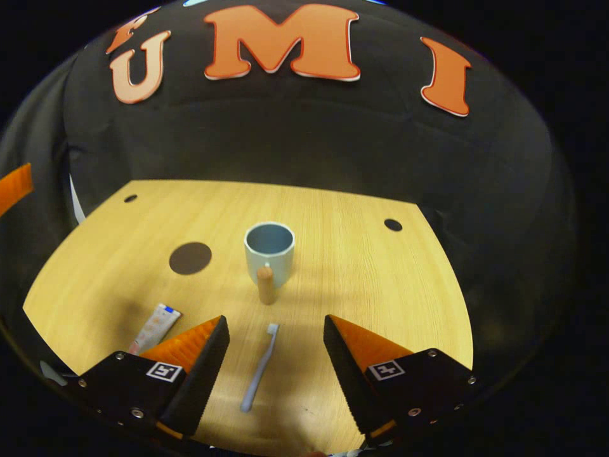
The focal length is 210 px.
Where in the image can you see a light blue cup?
[269, 251]

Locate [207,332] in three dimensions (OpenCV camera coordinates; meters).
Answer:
(-0.056, 0.071, 0.101)

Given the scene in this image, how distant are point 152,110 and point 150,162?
0.654 feet

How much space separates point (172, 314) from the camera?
21.9 centimetres

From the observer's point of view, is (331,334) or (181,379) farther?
(331,334)

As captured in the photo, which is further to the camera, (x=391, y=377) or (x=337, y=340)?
(x=337, y=340)

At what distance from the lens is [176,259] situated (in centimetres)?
30.3

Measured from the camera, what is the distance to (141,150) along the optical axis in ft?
1.521

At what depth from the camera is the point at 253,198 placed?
0.489 meters

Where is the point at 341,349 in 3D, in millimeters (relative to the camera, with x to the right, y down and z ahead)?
(24, 74, 97)

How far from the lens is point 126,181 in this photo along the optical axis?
19.24 inches

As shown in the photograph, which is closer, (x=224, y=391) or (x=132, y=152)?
(x=224, y=391)

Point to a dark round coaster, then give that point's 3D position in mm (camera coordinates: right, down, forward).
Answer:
[190,258], at (-189, 55, 310)

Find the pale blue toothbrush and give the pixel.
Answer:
(261, 368)

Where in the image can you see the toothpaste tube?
(154, 327)

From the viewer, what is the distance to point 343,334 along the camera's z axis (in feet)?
0.355

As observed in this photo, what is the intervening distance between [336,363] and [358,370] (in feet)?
0.120

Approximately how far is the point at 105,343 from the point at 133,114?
2.250 ft

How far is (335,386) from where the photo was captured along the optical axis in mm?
176

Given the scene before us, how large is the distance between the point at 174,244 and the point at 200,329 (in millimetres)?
287

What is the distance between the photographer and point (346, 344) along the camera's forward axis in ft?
0.312

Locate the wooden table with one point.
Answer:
(359, 266)
